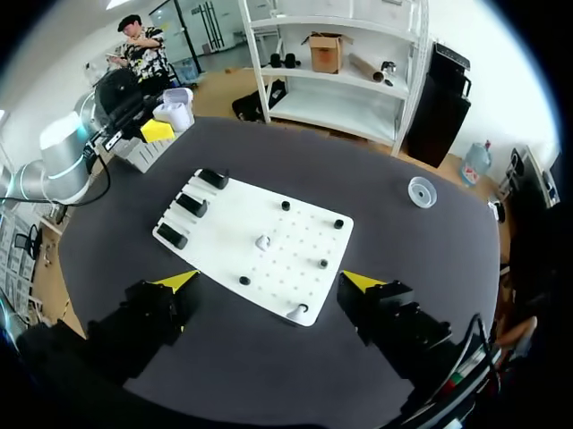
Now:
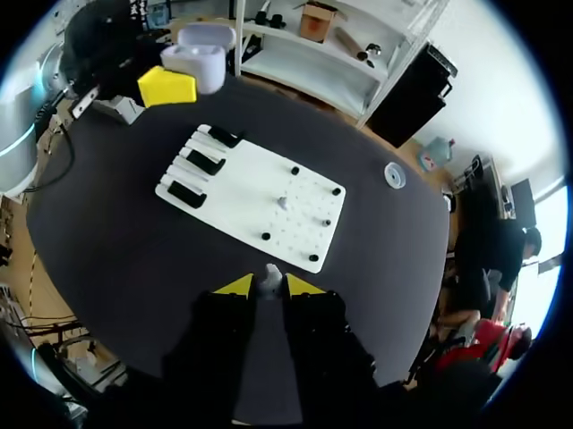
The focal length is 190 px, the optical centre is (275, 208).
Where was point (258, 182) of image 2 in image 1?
[244, 222]
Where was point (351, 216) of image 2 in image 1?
[362, 253]
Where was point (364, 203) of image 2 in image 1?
[381, 234]
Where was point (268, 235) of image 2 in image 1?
[246, 279]
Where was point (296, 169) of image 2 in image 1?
[286, 204]
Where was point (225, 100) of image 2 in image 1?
[225, 142]
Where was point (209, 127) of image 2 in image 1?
[200, 170]
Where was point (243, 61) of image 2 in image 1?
[271, 107]
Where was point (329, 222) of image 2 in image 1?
[325, 262]
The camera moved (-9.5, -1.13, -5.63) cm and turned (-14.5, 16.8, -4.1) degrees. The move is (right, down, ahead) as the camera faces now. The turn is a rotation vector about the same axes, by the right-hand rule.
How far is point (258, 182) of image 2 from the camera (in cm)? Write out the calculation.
Same point in image 1: (244, 222)
Lens distortion: small
With the camera's turn undone = (244, 222) rotated by (14.5, -16.8, 4.1) degrees = (182, 167)
Parallax in x = 182 - 258 = -76 px
Pixels from centre = 182 - 275 = -93 px
Depth = (focal length * move right - pixels from centre * move ahead) / parallax = (190 * (-9.5) - (-93) * (-5.63)) / (-76) = (-1805 - 523.59) / (-76) = -2328.59 / (-76) = 30.6 cm
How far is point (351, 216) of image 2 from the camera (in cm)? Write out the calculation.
Same point in image 1: (362, 253)
Lens distortion: too large to triangulate
Depth by eye ~ 32.4 cm
